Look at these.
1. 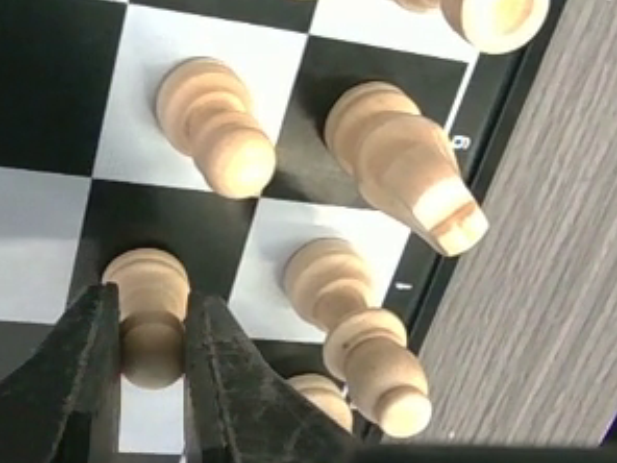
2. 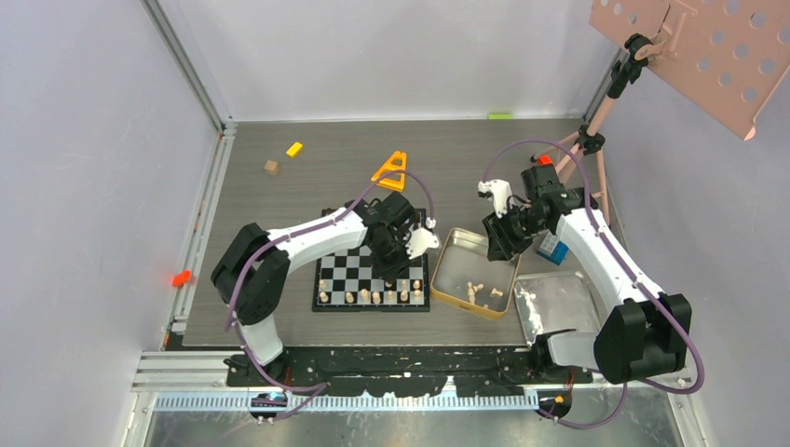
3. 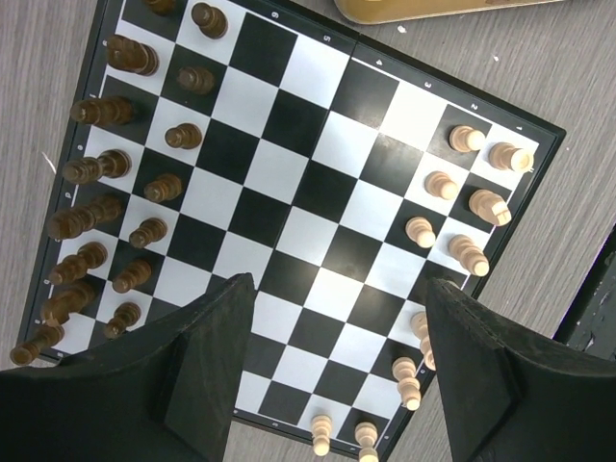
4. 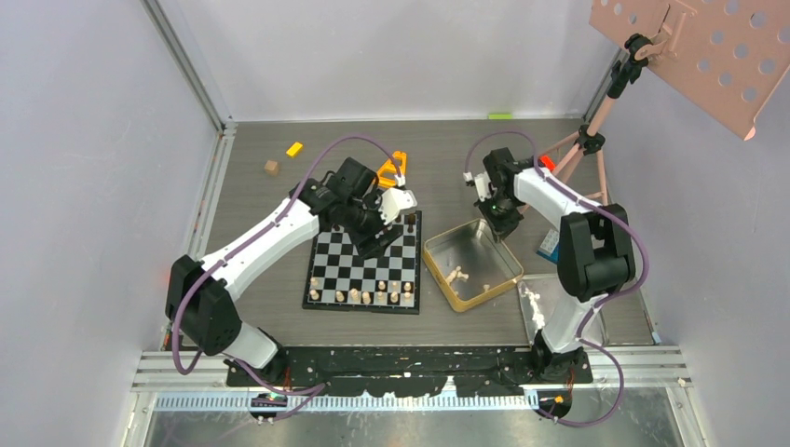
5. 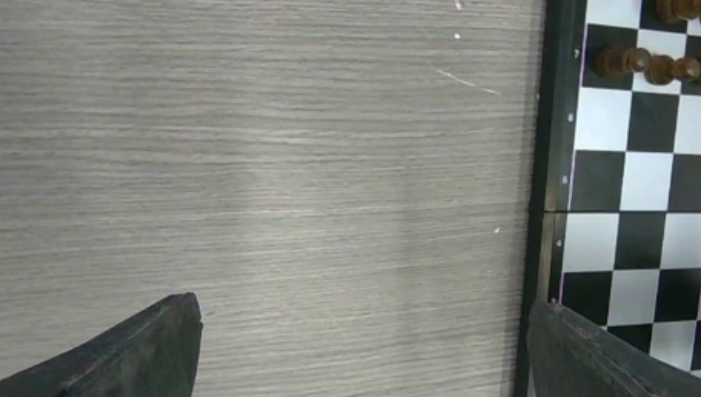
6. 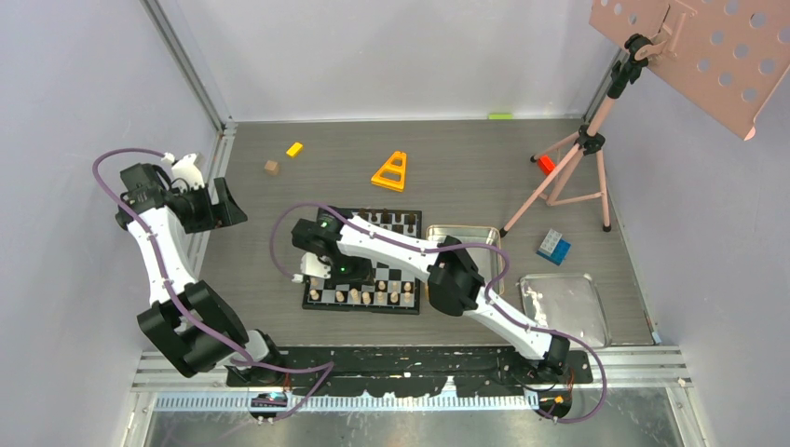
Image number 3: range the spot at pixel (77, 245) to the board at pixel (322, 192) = 16 cm.
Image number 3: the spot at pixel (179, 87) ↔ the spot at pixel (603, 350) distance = 36 cm.
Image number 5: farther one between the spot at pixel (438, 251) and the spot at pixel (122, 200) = The spot at pixel (438, 251).
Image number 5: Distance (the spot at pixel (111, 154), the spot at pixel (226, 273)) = 7 cm.
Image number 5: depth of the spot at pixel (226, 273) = 31 cm.
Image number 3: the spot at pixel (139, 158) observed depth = 26 cm.
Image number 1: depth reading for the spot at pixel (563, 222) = 22 cm.
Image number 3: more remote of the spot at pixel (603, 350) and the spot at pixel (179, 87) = The spot at pixel (603, 350).
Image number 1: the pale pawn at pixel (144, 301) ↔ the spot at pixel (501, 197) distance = 9 cm.
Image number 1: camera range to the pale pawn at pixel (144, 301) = 15 cm.
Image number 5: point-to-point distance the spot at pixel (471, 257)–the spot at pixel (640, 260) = 10 cm.
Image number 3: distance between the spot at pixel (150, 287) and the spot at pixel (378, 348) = 16 cm.
